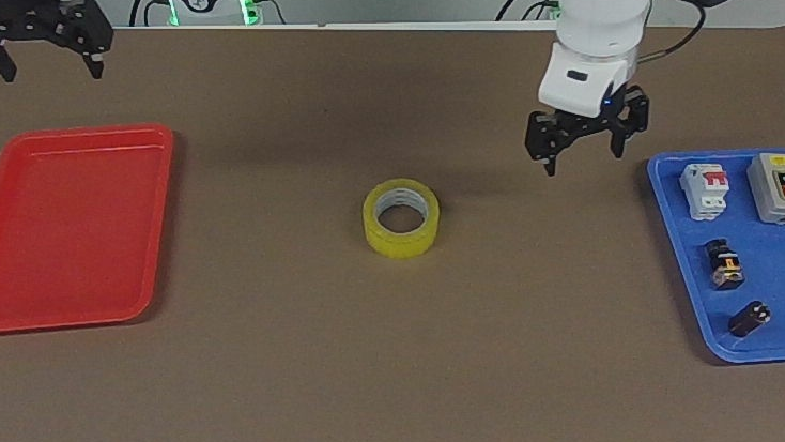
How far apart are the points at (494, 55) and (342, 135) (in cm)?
32.9
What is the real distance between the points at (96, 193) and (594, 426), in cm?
79.6
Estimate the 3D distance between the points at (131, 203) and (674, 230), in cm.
81.7
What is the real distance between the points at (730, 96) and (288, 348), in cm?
85.9
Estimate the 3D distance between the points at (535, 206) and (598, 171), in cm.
13.2
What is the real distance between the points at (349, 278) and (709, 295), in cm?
51.2
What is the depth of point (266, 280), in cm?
94.1
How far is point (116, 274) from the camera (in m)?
0.939
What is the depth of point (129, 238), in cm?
97.2
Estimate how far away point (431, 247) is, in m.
0.971
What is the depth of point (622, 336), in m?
0.901
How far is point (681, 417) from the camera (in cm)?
84.0
